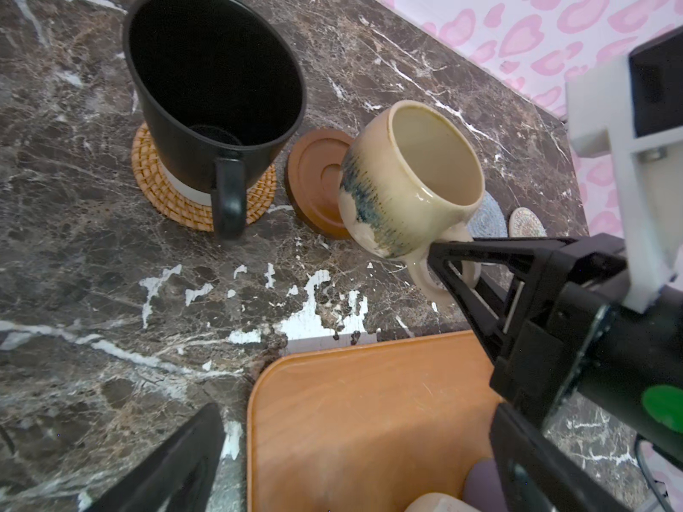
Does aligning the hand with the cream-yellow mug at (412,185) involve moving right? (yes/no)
Yes.
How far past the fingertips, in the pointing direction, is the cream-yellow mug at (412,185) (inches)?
Approx. 4.4in.
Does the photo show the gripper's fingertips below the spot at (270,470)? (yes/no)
No.
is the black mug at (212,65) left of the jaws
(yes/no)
Yes.
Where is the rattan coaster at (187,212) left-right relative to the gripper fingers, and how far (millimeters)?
Left 125mm.
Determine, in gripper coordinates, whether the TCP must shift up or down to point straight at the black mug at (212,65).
Up.
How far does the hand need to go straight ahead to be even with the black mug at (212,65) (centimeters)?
Approx. 15.7cm.
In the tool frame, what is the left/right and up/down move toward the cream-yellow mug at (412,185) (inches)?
Right 1.5in; up 1.8in.
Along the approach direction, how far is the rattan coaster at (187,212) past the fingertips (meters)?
Approx. 0.151m.
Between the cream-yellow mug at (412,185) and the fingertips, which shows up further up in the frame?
The cream-yellow mug at (412,185).
